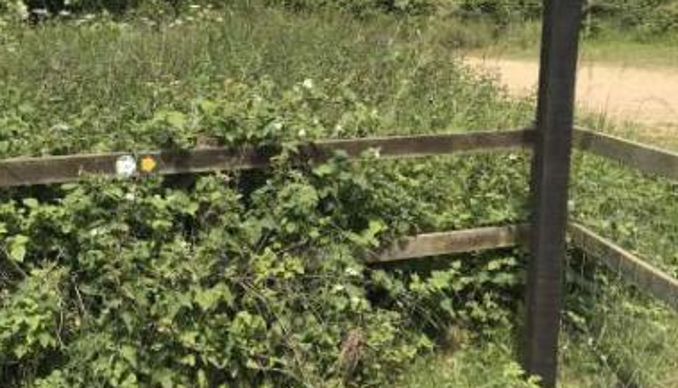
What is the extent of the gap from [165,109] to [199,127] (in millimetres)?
252

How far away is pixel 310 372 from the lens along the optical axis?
4123mm

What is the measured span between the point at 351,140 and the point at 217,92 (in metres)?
0.85

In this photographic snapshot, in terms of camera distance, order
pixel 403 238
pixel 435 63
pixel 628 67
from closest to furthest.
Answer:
pixel 403 238 → pixel 435 63 → pixel 628 67

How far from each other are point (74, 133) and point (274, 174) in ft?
2.88

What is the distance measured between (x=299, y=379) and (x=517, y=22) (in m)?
19.0

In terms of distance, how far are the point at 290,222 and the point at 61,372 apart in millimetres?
1117

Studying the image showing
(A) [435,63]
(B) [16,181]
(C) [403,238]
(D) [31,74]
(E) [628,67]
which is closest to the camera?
(B) [16,181]

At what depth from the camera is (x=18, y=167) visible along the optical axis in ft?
12.2

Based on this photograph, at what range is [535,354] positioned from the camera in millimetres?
4526

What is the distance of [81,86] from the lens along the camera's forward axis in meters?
5.02

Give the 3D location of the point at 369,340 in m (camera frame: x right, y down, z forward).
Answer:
(0.13, 0.63, 4.35)

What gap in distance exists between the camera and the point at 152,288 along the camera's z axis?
12.6 feet

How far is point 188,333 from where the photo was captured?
387 centimetres

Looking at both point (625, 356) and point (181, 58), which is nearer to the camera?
point (625, 356)

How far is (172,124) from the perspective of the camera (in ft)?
13.2

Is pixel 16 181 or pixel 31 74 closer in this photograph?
pixel 16 181

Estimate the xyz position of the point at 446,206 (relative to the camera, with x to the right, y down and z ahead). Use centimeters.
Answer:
(51, 6, 492)

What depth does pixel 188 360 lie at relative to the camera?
387cm

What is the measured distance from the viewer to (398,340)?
4.63m

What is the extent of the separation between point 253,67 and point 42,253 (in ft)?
8.65

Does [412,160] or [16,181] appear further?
[412,160]

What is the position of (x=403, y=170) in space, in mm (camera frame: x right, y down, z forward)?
(308, -114, 4900)
